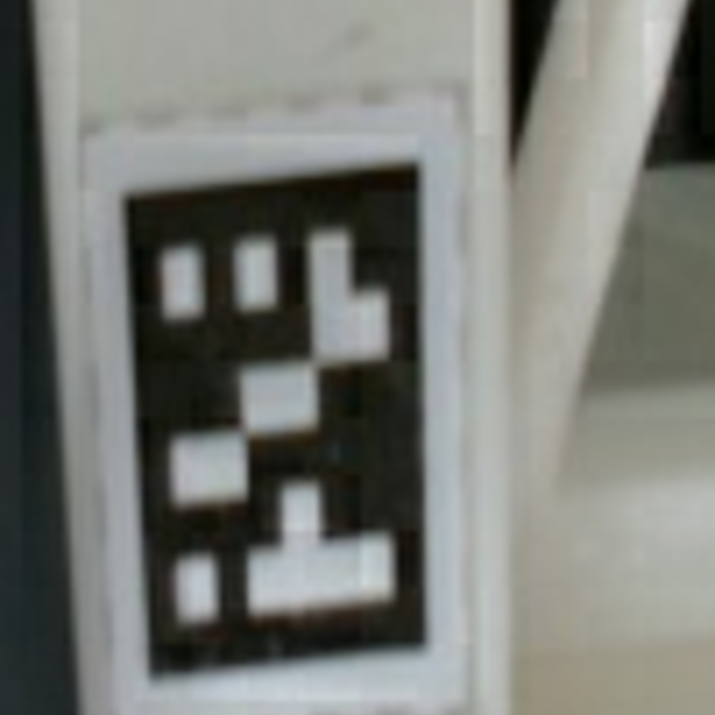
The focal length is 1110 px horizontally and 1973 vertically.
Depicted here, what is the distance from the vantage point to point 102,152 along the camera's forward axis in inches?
2.83

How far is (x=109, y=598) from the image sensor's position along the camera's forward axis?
0.254 ft

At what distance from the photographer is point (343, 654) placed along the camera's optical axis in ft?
0.262

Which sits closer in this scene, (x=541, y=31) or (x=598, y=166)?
(x=598, y=166)

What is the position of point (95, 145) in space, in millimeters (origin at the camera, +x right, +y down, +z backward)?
(-17, -8, -72)

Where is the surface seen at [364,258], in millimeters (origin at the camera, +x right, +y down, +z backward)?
(0, -4, -75)

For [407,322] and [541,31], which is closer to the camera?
[407,322]

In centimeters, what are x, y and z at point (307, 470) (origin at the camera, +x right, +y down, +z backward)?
(-0.3, 0.4, -7.7)

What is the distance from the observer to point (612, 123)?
0.085 metres

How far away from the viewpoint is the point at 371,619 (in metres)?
0.080

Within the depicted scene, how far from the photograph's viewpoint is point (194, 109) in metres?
0.072

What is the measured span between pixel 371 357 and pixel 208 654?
1.7cm

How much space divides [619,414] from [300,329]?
33 mm

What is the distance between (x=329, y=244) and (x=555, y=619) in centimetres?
2.9

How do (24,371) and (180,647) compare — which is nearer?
(180,647)

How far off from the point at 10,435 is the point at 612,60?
12.1cm

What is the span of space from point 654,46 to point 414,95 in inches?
0.87

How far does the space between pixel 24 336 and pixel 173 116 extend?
11.1 centimetres

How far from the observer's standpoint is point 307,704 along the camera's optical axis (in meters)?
0.080

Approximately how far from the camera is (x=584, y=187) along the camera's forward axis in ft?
0.280

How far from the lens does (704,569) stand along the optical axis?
0.092 metres
